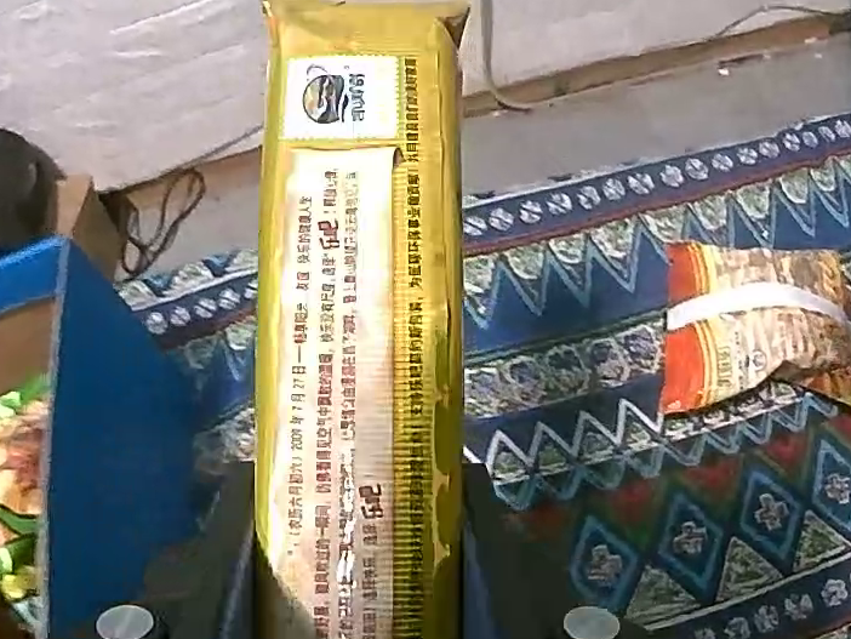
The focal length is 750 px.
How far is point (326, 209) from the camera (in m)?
0.107
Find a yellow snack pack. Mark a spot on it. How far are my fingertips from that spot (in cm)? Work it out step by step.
Where the fingertips would meet: pixel (349, 486), depth: about 13.1 cm
Yellow snack pack: pixel (358, 363), depth: about 10.2 cm
Forward = object depth - fingertip depth = 10.2 - 13.1 = -2.9 cm
Right of the fingertips: about 0.1 cm
Down from the fingertips: about -2.5 cm
Straight-line distance = sqrt(forward^2 + right^2 + down^2) = sqrt((-2.9)^2 + 0.1^2 + (-2.5)^2) = 3.8 cm
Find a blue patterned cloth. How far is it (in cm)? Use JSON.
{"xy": [763, 526], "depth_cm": 26.3}
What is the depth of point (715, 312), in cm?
27.6
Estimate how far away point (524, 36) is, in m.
0.913
